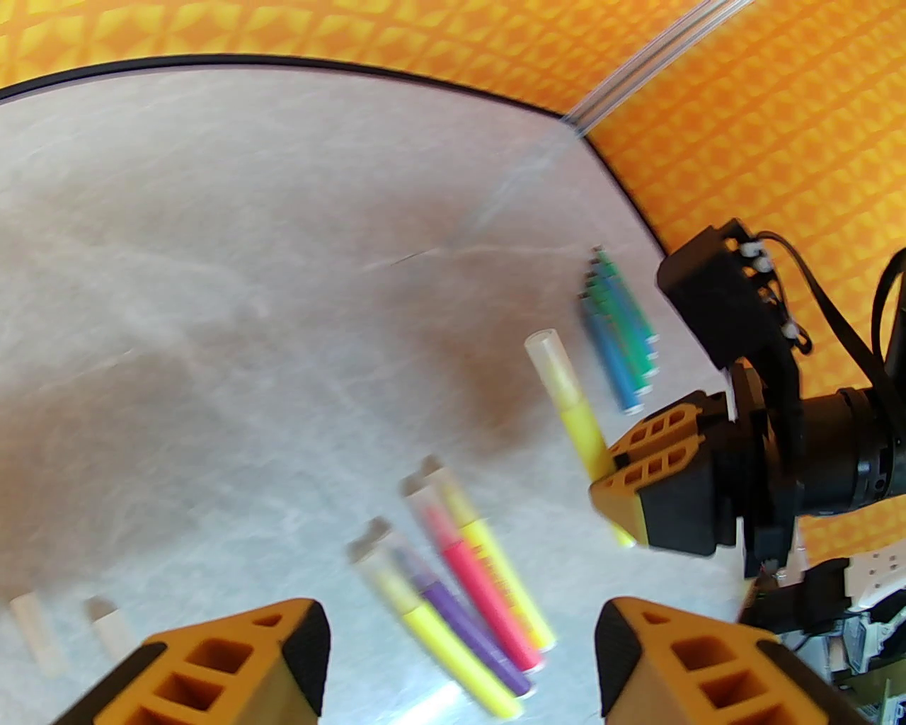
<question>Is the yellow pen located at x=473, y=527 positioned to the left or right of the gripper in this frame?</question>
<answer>Going by the photo, right.</answer>
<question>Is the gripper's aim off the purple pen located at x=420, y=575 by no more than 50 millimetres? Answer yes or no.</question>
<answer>no</answer>
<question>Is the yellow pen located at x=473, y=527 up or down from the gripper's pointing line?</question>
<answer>Go down.</answer>
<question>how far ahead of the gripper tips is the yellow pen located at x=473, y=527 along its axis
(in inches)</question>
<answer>5.2 inches or so.</answer>
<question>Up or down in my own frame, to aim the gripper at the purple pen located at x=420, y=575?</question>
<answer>Shift down.</answer>
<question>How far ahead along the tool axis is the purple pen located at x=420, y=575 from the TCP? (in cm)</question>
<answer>Around 10.1 centimetres forward.</answer>
